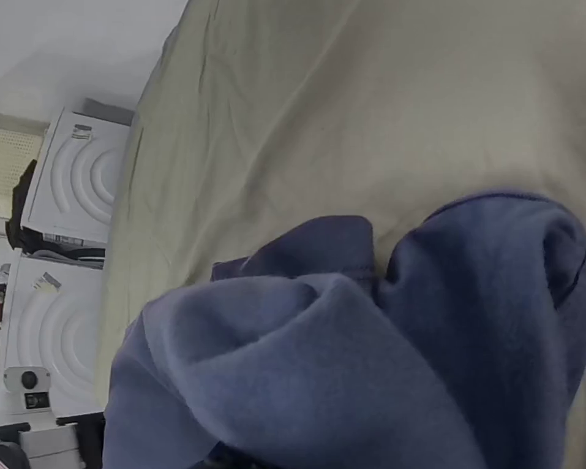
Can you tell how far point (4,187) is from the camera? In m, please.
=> 1.16m
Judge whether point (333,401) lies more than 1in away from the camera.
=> Yes
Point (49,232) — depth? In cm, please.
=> 103cm
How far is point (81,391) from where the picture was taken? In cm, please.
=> 94cm
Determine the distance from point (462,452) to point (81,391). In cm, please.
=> 124cm
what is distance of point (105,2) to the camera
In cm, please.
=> 91cm
